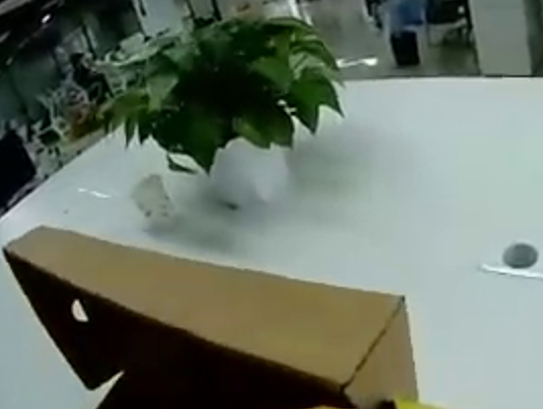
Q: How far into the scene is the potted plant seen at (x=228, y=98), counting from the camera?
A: 61.6 centimetres
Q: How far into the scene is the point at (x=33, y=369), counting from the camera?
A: 57.1 centimetres
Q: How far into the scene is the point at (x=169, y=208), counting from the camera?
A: 79.2 centimetres
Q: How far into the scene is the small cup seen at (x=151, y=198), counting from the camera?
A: 77.2 centimetres
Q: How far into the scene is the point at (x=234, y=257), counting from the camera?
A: 62.4 centimetres
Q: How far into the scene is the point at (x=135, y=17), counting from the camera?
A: 563.8 centimetres
